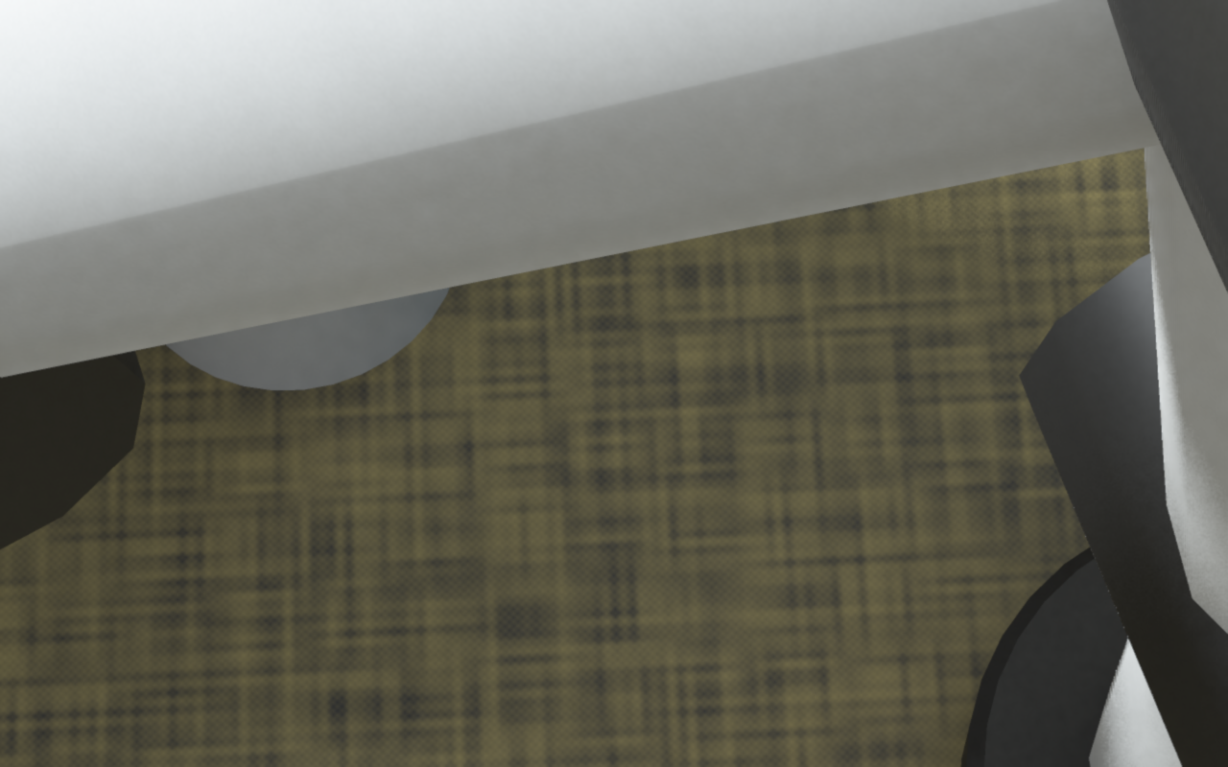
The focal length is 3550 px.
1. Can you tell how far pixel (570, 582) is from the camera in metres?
0.89 m
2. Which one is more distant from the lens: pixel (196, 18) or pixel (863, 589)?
pixel (863, 589)
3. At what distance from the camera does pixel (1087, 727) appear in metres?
0.84 m
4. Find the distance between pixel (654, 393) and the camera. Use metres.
0.91 m
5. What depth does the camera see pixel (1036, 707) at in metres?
0.84 m
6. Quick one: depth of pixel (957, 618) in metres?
0.89 m
